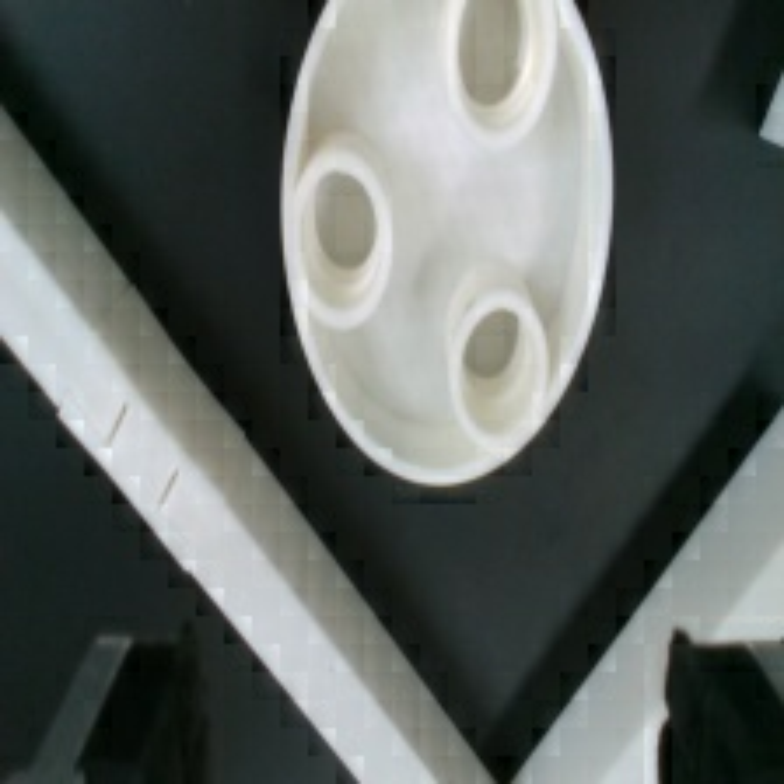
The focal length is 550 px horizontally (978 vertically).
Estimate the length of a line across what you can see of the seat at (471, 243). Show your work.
Actual span ≈ 9.9 cm
Edges: (285, 243), (607, 243)
Span in pixels = 607 - 285 = 322 px
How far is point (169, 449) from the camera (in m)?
0.18
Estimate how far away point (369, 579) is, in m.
0.23
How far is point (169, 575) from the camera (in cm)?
23.0
